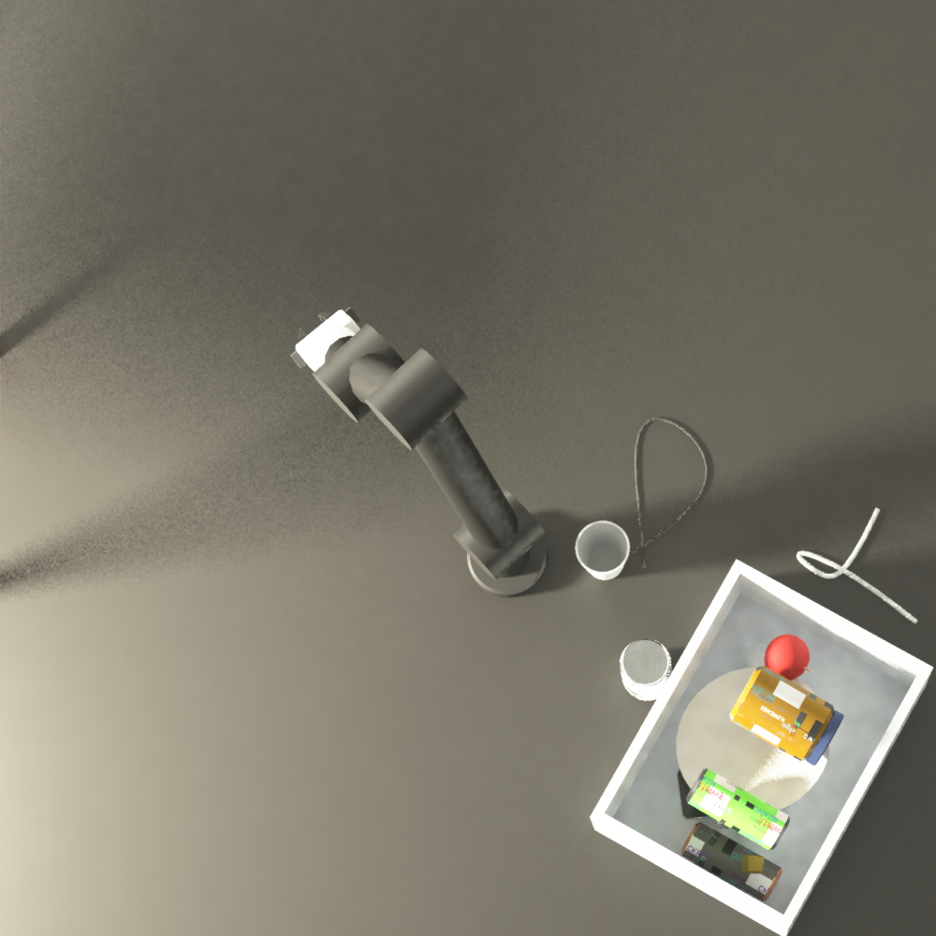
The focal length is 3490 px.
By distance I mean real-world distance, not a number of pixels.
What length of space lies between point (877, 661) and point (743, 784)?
0.833 ft

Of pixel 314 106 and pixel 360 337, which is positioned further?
pixel 314 106

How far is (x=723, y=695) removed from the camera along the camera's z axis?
4.770 m

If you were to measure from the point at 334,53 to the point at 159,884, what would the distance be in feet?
4.018

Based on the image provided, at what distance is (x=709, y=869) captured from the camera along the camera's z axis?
15.594 ft

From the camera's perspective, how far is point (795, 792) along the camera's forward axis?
4684mm

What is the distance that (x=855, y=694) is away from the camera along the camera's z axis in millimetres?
4824

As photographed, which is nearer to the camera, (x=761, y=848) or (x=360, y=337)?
(x=360, y=337)

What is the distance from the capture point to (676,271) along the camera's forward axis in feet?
16.293

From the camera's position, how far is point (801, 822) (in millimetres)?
4794

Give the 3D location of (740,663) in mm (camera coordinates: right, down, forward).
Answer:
(379, 271, 4844)

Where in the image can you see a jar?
(645, 668)

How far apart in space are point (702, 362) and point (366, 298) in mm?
490

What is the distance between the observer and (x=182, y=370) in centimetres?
499.1

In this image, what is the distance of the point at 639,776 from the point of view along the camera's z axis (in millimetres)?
4823

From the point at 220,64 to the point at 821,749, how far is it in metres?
1.349

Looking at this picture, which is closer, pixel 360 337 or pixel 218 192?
pixel 360 337

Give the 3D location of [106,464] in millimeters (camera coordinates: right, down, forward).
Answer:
(-516, -5, 4971)
